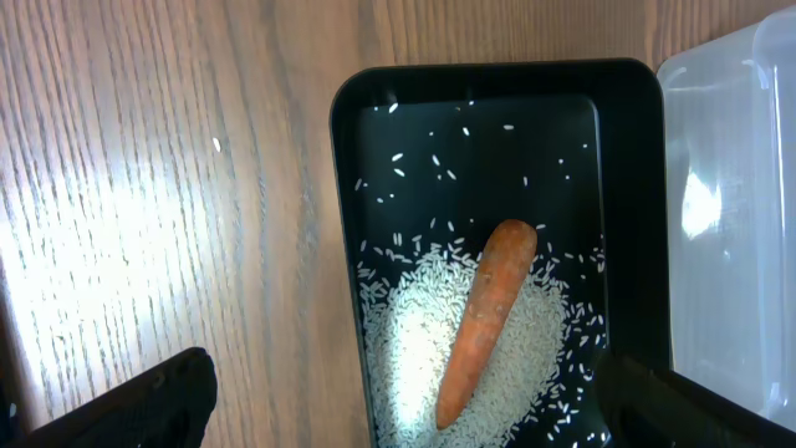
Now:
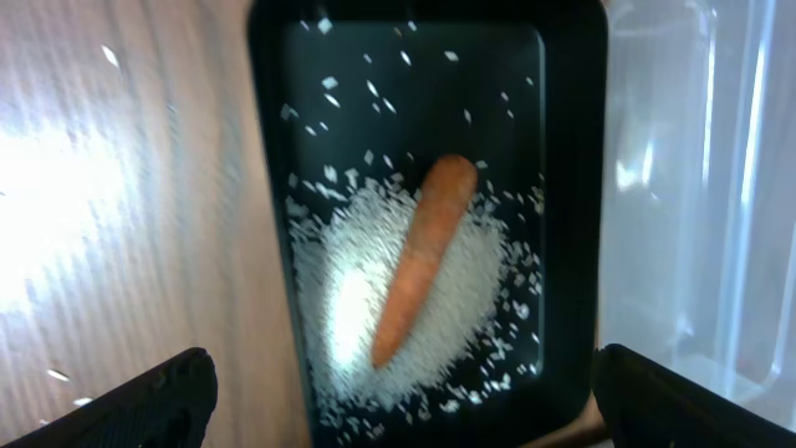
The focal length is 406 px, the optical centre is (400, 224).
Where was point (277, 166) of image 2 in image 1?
[351, 233]
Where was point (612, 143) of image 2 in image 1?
[675, 199]
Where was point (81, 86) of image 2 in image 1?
[192, 170]
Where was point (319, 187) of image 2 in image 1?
[387, 252]
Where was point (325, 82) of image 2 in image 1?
[394, 158]
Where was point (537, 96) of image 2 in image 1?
[594, 160]
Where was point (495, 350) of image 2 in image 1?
[562, 415]
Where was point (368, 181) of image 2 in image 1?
[433, 246]
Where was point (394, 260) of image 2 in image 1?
[457, 321]
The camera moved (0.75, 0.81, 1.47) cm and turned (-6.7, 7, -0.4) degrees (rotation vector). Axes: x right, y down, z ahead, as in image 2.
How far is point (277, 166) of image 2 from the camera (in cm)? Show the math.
In image 1: (351, 233)
Lens distortion: small
Corrected for the turn = (351, 233) rotated by (6.7, -7, 0.4) degrees = (299, 184)
Parallax in x = 299 - 277 = 22 px
Pixels from centre = 299 - 400 = -101 px
Depth = (focal length * move right - pixels from centre * move ahead) / parallax = (406 * 0.75 - (-101) * 1.47) / 22 = (304.5 - (-148.47)) / 22 = 452.97 / 22 = 20.6 cm
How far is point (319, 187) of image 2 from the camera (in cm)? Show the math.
In image 1: (387, 252)
Lens distortion: small
Corrected for the turn = (387, 252) rotated by (6.7, -7, 0.4) degrees = (337, 204)
Parallax in x = 337 - 319 = 18 px
Pixels from centre = 337 - 400 = -63 px
Depth = (focal length * move right - pixels from centre * move ahead) / parallax = (406 * 0.75 - (-63) * 1.47) / 18 = (304.5 - (-92.61)) / 18 = 397.11 / 18 = 22.1 cm
